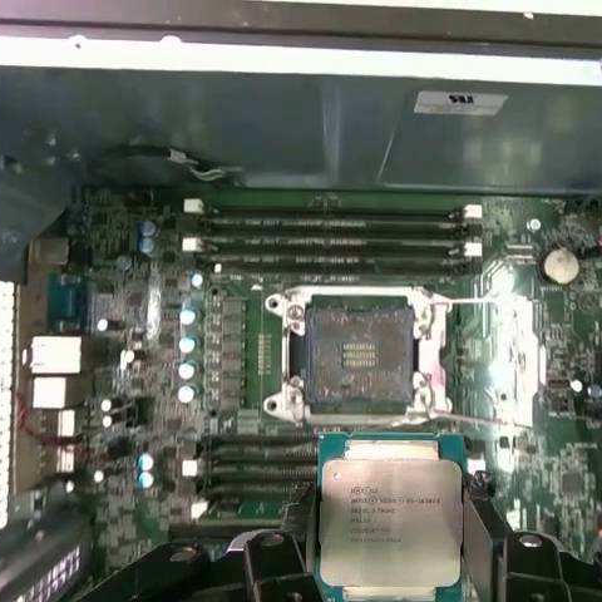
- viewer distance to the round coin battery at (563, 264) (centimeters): 28
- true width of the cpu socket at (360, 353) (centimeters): 8
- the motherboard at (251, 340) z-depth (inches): 11
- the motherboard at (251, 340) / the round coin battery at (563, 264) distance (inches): 7
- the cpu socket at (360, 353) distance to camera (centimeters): 27
